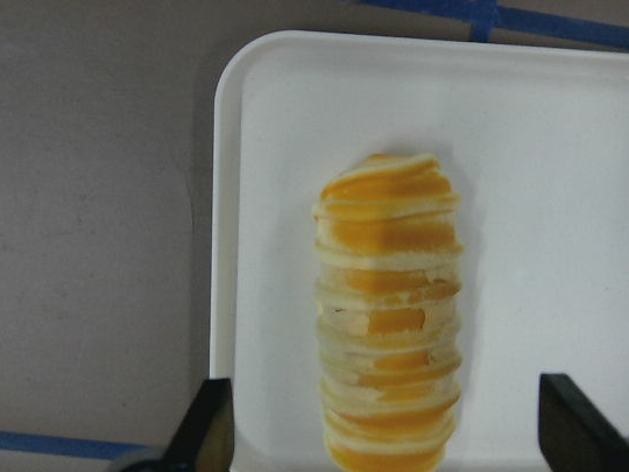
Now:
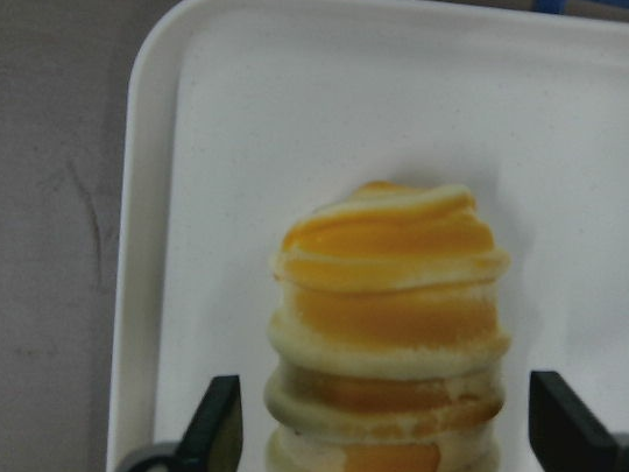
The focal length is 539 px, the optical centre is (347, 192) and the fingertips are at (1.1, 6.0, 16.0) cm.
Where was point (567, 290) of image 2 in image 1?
[499, 216]
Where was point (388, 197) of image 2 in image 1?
[385, 163]
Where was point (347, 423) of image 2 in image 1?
[369, 298]
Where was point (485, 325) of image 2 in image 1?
[447, 238]
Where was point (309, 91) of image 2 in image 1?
[328, 97]
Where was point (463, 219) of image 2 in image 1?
[431, 174]
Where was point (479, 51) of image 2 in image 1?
[437, 67]
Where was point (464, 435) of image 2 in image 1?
[438, 303]
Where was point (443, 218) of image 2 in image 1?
[419, 174]
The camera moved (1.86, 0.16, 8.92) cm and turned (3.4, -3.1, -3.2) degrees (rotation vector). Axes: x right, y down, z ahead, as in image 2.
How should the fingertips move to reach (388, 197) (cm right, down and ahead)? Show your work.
Same point in image 1: (385, 163)
Lens distortion: small
With the camera's turn undone = (385, 163) rotated by (-3.4, 3.1, 3.2) degrees = (415, 198)
Shift in x = 415 - 388 = 27 px
Pixels from centre = 415 - 347 = 68 px
Depth = (focal length * move right - pixels from centre * move ahead) / shift = (539 * 1.86 - 68 * 8.92) / 27 = (1002.54 - 606.56) / 27 = 395.98 / 27 = 14.7 cm
Right of the camera = (x - centre x) * depth / focal length = (388 - 347) * 14.7 / 539 = 1.1 cm
Down from the camera = (y - centre y) * depth / focal length = (197 - 192) * 14.7 / 539 = 0.1 cm
From the fingertips = (right, down, depth) - fingertips = (1.1, 0.1, 14.7) - (1.1, 6.0, 16.0) = (0.0, -5.9, -1.3) cm
Is that point where the fingertips would close? no
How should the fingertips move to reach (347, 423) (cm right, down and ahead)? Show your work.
Same point in image 1: (369, 298)
Lens distortion: small
With the camera's turn undone = (369, 298) rotated by (-3.4, 3.1, 3.2) degrees = (392, 334)
Shift in y = 334 - 423 = -89 px
Pixels from centre = 334 - 192 = 142 px
Depth = (focal length * move down - pixels from centre * move ahead) / shift = (539 * 0.16 - 142 * 8.92) / (-89) = (86.24 - 1266.64) / (-89) = -1180.4 / (-89) = 13.3 cm
Right of the camera = (x - centre x) * depth / focal length = (347 - 347) * 13.3 / 539 = 0.0 cm
Down from the camera = (y - centre y) * depth / focal length = (423 - 192) * 13.3 / 539 = 5.7 cm
From the fingertips = (right, down, depth) - fingertips = (0.0, 5.7, 13.3) - (1.1, 6.0, 16.0) = (-1.1, -0.3, -2.7) cm
Is that point where the fingertips would close? maybe
